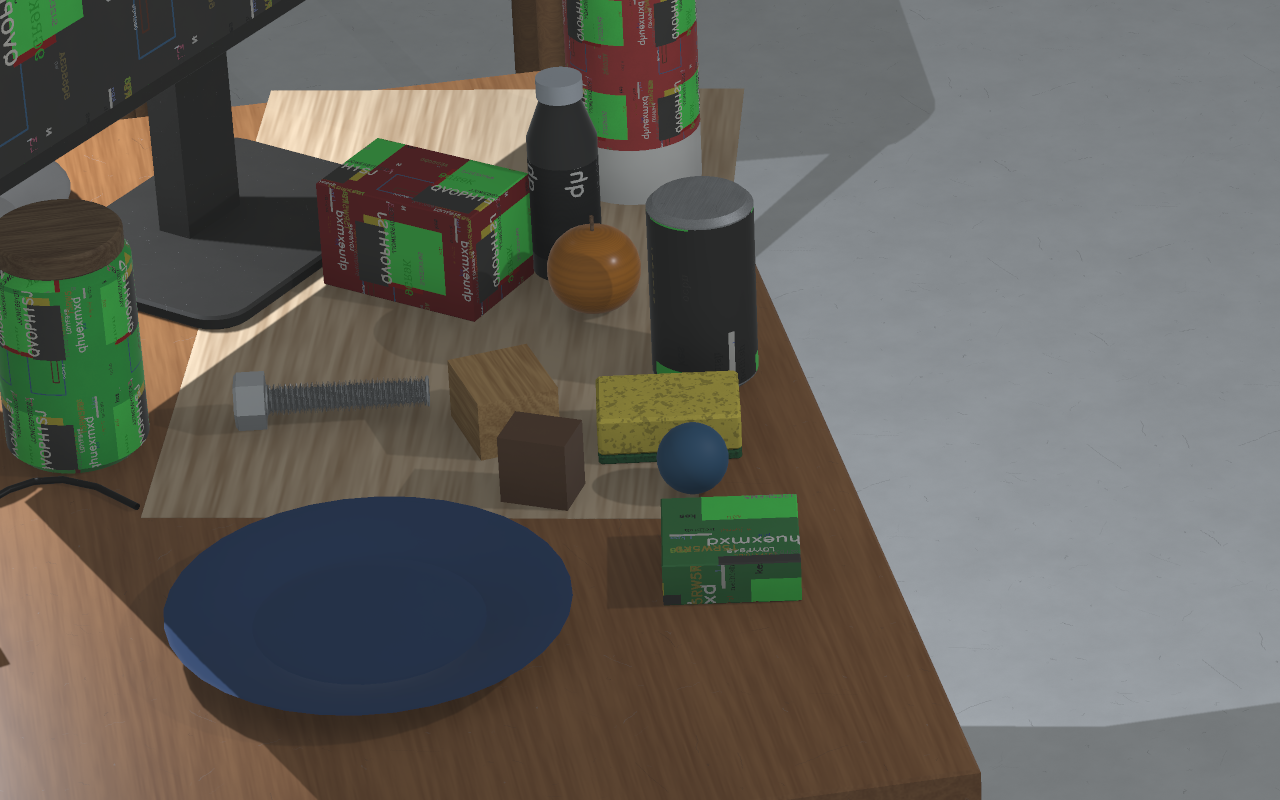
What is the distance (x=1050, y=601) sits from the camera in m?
3.997

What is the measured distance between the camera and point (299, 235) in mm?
3130

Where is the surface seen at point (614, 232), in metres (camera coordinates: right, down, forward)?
(-0.016, -0.106, 3.025)

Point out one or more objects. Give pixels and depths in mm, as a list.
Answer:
- monitor [206,182]: 3132 mm
- sponge [661,409]: 2872 mm

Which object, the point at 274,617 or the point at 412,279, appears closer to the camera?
the point at 274,617

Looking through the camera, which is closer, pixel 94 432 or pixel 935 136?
pixel 94 432

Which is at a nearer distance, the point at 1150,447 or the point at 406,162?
the point at 406,162

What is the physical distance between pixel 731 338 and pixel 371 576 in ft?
0.980

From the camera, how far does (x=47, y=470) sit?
2.894 metres

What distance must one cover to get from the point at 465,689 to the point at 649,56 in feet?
2.037

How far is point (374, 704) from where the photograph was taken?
2635 millimetres

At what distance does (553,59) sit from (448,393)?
1216 millimetres

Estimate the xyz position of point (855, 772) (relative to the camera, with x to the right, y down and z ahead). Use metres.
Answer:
(0.117, 0.202, 2.584)

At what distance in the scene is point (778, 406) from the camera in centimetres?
293.1

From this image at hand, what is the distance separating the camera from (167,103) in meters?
3.087

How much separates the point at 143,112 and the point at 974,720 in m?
1.152

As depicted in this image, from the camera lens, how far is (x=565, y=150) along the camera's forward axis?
3.033 m

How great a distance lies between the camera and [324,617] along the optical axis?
2734 mm
